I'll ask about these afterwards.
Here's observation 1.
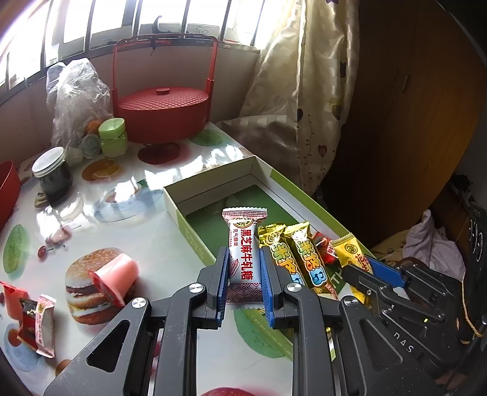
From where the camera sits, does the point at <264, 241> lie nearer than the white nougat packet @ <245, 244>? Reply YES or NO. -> NO
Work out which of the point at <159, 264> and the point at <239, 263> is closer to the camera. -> point at <239, 263>
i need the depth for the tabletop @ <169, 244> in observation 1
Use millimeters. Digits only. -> 192
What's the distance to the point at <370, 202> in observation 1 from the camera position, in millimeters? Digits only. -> 744
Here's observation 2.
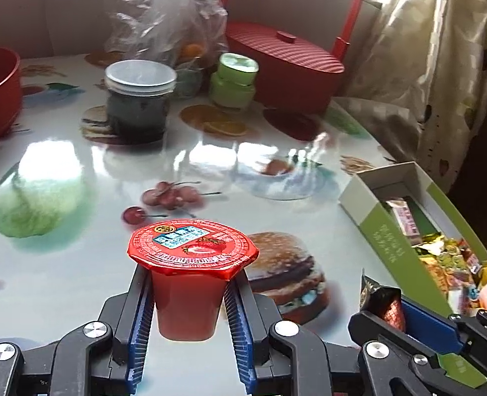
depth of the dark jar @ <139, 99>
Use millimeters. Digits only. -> 264
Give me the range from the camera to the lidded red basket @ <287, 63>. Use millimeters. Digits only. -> 380
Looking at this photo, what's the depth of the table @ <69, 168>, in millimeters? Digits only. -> 232
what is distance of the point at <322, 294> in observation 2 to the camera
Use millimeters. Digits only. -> 224
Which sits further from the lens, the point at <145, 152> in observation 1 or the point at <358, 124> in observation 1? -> point at <358, 124> in observation 1
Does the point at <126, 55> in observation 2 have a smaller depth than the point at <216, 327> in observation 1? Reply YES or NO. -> NO
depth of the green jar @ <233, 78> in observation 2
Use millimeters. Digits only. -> 345
